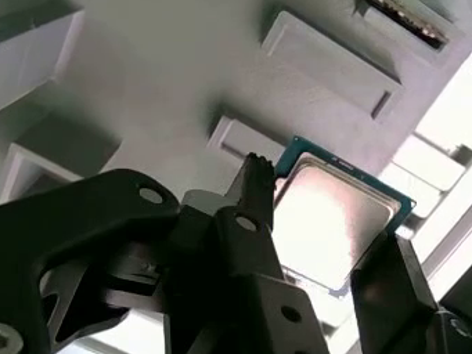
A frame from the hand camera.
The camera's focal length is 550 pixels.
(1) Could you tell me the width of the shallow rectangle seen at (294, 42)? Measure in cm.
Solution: 1.7 centimetres
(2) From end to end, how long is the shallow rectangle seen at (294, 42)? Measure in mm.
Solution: 57 millimetres
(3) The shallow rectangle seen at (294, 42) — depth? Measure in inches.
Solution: 8.3 inches
